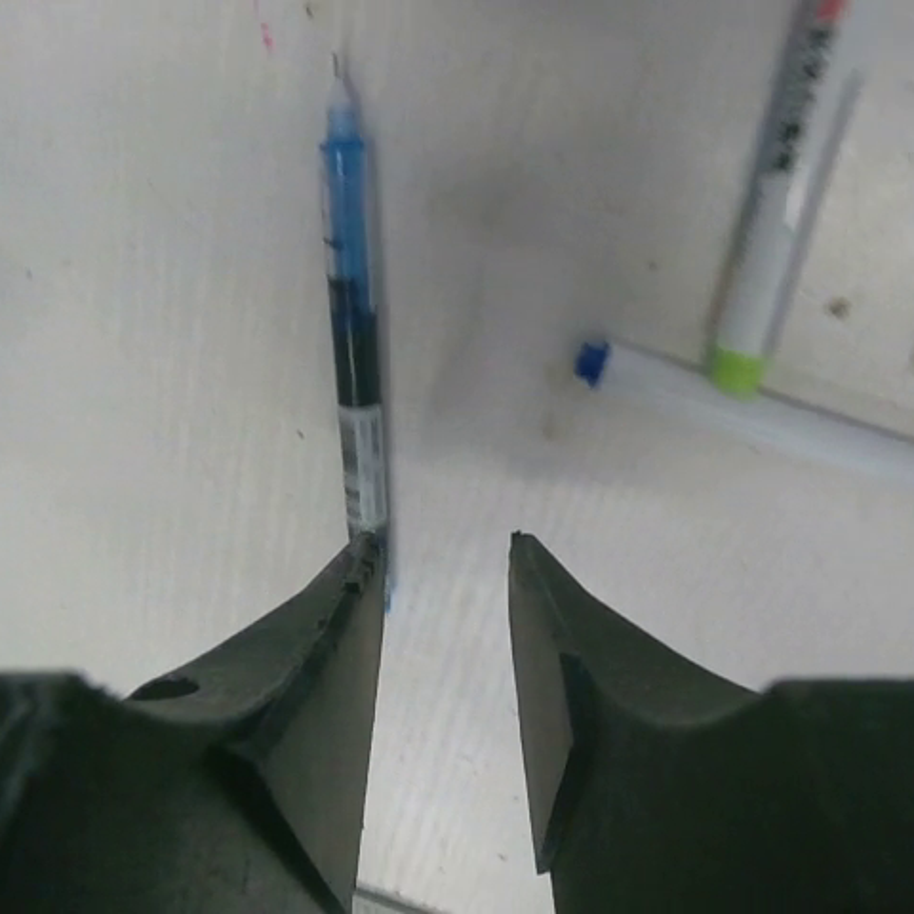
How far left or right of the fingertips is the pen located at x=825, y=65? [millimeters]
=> 58 mm right
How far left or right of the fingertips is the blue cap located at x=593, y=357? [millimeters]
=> 29 mm right
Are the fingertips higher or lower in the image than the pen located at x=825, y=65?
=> lower
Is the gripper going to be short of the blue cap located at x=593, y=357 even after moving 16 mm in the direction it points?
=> yes
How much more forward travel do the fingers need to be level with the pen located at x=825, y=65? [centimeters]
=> 3.7 cm
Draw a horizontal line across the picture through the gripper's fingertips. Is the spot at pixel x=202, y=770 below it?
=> yes
